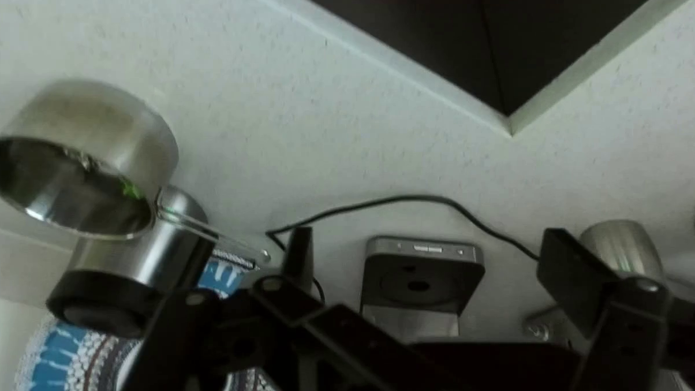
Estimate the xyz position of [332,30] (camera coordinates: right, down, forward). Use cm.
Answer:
(-1.4, -14.7, 37.7)

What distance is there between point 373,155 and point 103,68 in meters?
0.29

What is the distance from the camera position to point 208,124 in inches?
18.51

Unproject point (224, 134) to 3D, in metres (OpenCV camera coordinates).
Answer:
(-0.140, -0.070, 0.481)

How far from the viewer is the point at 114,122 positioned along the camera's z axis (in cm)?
41.9

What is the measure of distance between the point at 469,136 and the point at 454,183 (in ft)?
0.26

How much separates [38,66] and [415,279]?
533 millimetres

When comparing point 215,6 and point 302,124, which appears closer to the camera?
point 215,6

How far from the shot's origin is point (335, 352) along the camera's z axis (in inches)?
3.29

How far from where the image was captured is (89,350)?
2.006 ft

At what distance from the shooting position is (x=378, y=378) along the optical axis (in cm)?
7.5

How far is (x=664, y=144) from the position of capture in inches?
17.28

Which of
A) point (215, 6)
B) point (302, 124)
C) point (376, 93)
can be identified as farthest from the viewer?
point (302, 124)

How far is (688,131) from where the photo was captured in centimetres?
42.3

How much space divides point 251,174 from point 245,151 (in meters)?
0.04

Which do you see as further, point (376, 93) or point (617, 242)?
point (617, 242)

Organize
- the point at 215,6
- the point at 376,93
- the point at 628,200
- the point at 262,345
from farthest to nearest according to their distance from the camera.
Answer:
the point at 628,200, the point at 376,93, the point at 215,6, the point at 262,345

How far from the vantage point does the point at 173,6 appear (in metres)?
0.36

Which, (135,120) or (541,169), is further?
(541,169)

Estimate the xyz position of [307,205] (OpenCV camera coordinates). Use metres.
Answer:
(-0.054, 0.014, 0.575)

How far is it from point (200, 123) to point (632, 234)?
53.7 centimetres

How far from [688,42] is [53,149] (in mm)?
640

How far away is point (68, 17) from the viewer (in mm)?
381
